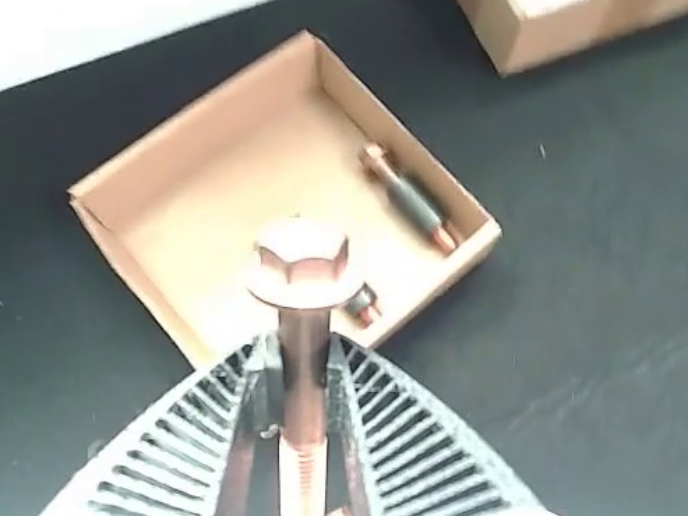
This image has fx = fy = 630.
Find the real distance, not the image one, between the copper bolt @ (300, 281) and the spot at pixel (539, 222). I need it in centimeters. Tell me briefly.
I get 31.7 centimetres.

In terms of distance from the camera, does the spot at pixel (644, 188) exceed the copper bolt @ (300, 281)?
Yep

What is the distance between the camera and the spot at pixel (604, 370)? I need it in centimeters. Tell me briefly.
Looks like 37.1 centimetres.

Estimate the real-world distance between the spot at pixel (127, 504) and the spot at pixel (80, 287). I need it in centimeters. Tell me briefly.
Just about 31.3 centimetres.

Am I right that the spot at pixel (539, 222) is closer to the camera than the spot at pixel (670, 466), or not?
Nope

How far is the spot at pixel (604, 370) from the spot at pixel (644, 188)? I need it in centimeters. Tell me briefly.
About 13.2 centimetres apart.

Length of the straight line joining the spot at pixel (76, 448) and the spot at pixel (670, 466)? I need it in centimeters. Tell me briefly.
Best guess: 32.3 centimetres.

